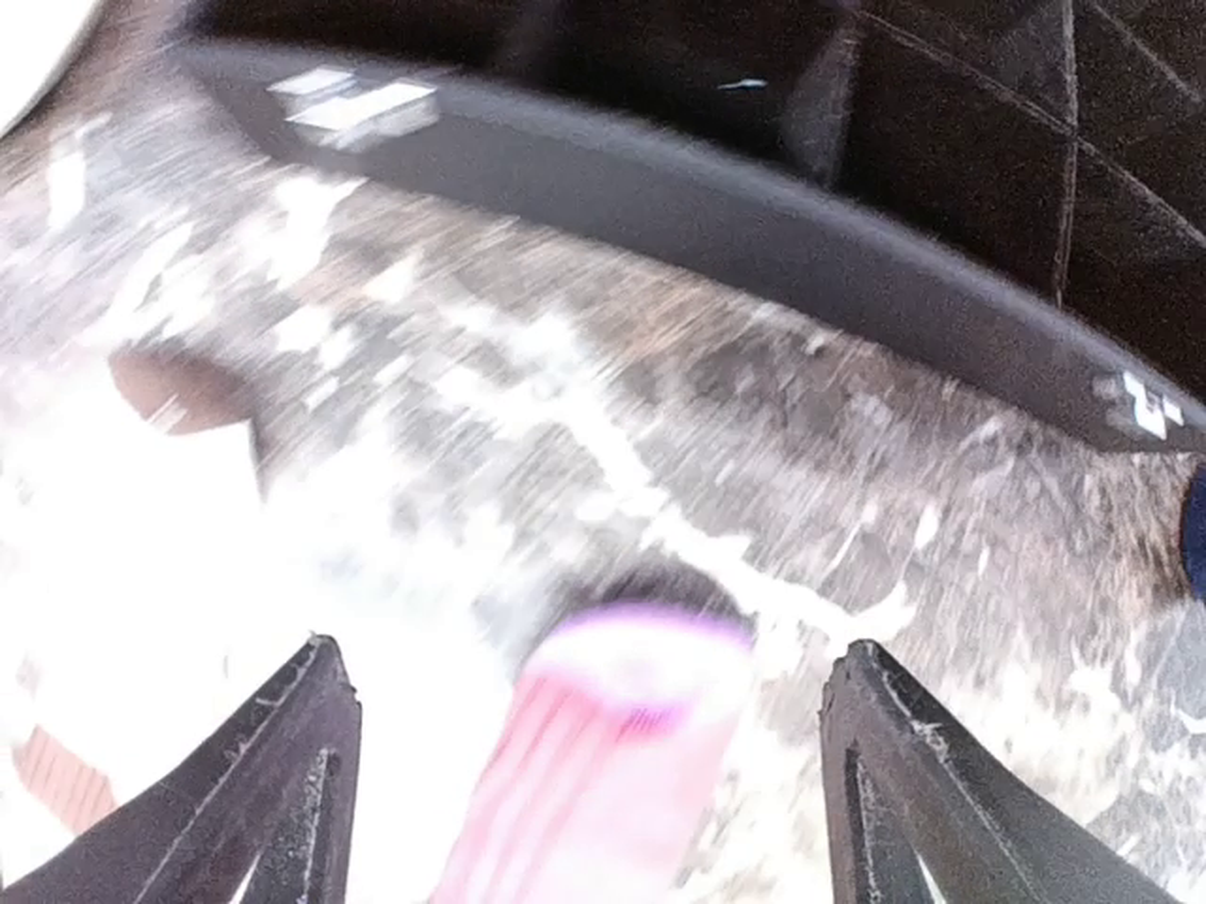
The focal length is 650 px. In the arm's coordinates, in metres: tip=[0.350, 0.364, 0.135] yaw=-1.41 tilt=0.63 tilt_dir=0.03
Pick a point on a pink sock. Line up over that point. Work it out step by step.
Pink sock: at (592, 795)
Going straight down, the gripper lands at: (557, 556)
Offset right in the image ≈ 0.010 m
Offset up in the image ≈ -0.080 m
Image right, in the arm's axes = (cos(yaw), sin(yaw)) = (cos(-1.41), sin(-1.41)) = (0.160, -0.987)
Image up, in the arm's axes = (-sin(yaw), cos(yaw)) = (0.987, 0.160)
Move = offset right * image right + offset up * image up = 0.010 * (0.160, -0.987) + (-0.080) * (0.987, 0.160) = (-0.077, -0.023) m
Goal = tip + move = (0.350, 0.364) + (-0.077, -0.023) = (0.273, 0.341) m
Length of the move = sqrt((-0.077)^2 + (-0.023)^2) = 0.080 m
Lined up already (within 0.02 m)? 0.080 >= 0.02, so no
